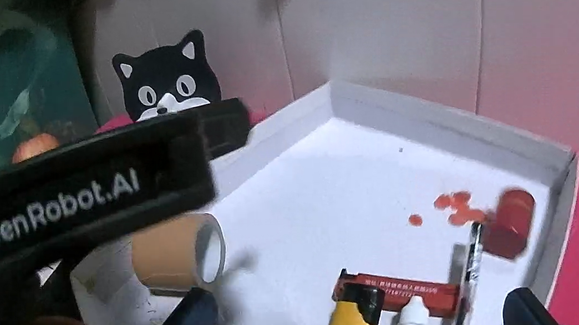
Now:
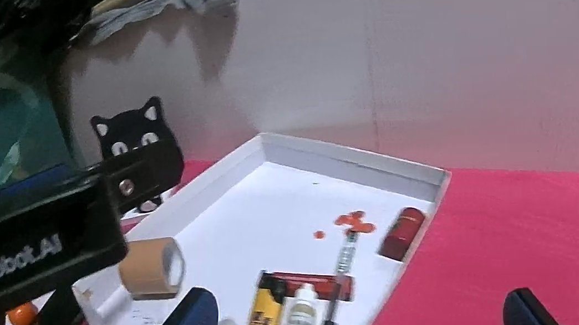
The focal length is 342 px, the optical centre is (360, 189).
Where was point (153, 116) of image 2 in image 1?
[191, 54]
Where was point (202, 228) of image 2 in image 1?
[247, 202]
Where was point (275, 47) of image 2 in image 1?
out of view
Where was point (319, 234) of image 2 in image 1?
[415, 219]
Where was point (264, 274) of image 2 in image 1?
[346, 277]
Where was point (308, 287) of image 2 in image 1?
[418, 302]
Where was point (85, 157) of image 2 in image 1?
[108, 104]
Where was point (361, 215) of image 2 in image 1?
[467, 197]
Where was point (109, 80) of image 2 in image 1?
[140, 16]
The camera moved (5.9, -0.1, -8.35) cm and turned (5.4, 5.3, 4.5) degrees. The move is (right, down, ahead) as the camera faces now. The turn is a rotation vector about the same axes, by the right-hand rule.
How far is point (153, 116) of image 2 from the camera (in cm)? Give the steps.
Same point in image 1: (191, 54)
Lens distortion: too large to triangulate
Estimated depth ~ 38.4 cm
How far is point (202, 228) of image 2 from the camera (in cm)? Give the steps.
Same point in image 1: (247, 202)
Lens distortion: too large to triangulate
Estimated depth ~ 34.5 cm
